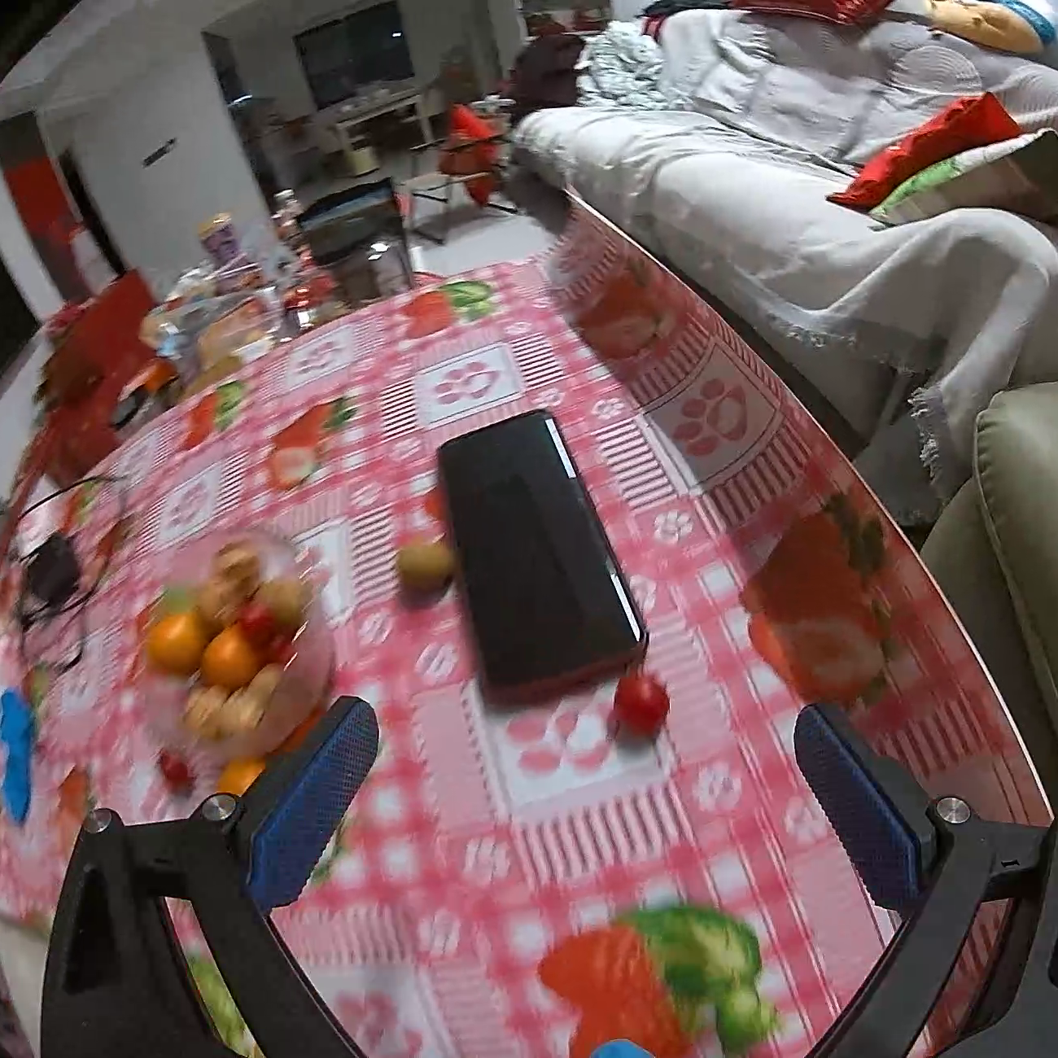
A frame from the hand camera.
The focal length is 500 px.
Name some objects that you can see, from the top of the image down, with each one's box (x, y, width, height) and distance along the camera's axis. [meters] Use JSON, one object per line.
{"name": "red pillow", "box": [439, 103, 59, 104], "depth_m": 1.585}
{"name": "black smartphone", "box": [438, 410, 210, 290], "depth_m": 0.216}
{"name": "clear fruit bowl", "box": [141, 528, 193, 237], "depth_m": 0.186}
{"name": "red cherry tomato", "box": [238, 601, 40, 48], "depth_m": 0.198}
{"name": "orange fruit", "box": [146, 610, 62, 67], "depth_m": 0.185}
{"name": "orange fruit", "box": [201, 625, 61, 66], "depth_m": 0.191}
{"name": "red cherry tomato", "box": [266, 633, 29, 33], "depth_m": 0.202}
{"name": "red cherry tomato", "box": [613, 673, 57, 64], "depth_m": 0.181}
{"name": "blue plastic object", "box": [247, 699, 132, 214], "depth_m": 0.062}
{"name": "blue plastic object", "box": [794, 706, 128, 207], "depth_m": 0.062}
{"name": "orange fruit", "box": [216, 759, 49, 37], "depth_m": 0.165}

